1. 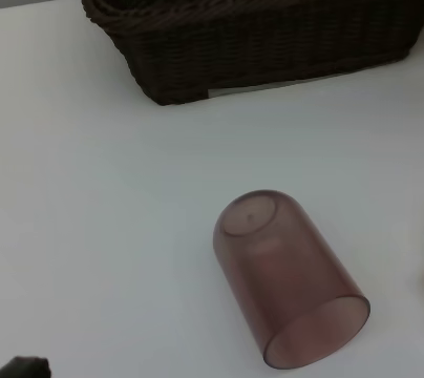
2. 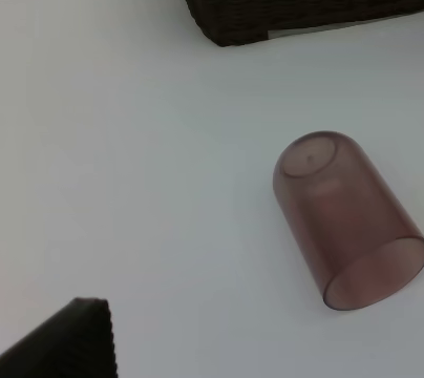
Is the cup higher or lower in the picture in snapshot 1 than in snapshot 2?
lower
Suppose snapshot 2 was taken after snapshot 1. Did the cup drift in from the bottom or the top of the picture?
the bottom
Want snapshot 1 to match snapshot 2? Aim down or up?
down
